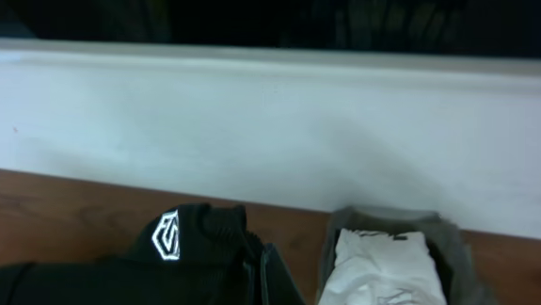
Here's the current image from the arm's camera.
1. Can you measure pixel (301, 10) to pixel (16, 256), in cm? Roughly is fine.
I get 79cm.
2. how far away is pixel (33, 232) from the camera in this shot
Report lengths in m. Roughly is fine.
About 0.70m from the camera.
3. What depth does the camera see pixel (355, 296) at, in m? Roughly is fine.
0.50m, roughly.
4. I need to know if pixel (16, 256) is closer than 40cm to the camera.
No.
